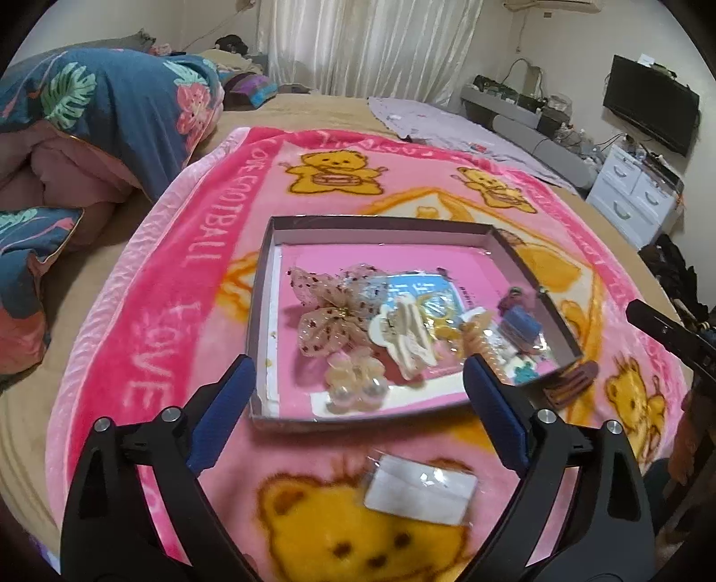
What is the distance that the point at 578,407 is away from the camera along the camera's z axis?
0.200m

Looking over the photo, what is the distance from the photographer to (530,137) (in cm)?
161.2

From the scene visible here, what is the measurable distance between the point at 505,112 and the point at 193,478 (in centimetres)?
271.2

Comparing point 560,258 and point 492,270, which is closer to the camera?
point 492,270

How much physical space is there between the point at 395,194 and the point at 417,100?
2.584 m

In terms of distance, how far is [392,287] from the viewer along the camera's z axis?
11.30 inches

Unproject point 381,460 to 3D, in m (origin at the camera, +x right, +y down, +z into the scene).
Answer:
(0.016, 0.114, 0.153)

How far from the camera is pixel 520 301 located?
259 mm

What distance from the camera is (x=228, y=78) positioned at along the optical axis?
34.29 inches

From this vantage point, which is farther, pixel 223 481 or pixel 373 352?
pixel 373 352

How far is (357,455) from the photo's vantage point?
0.167 m

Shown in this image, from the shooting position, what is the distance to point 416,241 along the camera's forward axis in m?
0.353

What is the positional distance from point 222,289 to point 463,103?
318.2 cm

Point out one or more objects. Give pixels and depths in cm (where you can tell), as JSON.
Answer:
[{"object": "floral blue quilt", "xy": [112, 108]}, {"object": "small white packet", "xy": [421, 488], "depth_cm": 14.1}, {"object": "shallow grey tray", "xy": [262, 314], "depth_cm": 22.5}, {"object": "TV", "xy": [651, 108]}, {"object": "spotted gauze bow", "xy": [329, 314], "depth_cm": 21.8}, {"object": "pearl flower clip", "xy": [356, 387], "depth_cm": 18.3}]

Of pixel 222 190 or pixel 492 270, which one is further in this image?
pixel 222 190

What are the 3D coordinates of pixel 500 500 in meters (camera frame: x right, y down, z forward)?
(0.108, 0.162, 0.139)

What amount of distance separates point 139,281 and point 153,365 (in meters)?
0.121

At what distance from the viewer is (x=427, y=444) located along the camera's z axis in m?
0.177
